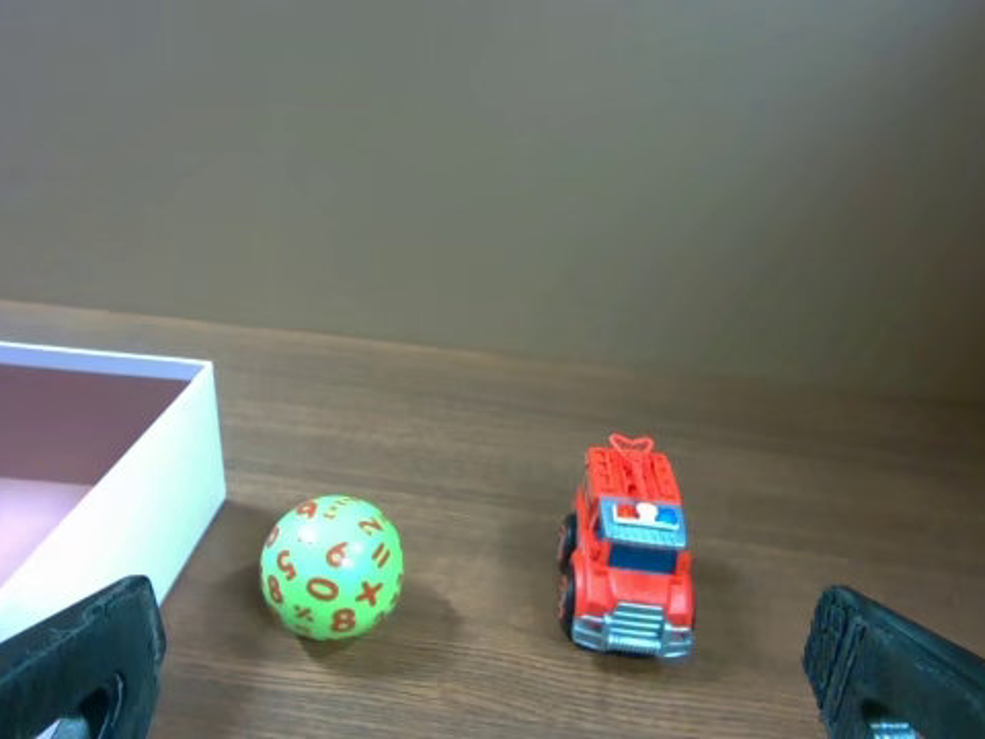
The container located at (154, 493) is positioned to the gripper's left.
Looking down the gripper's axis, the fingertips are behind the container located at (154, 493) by 0.174 m.
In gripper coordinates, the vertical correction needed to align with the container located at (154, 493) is 0.104 m down.
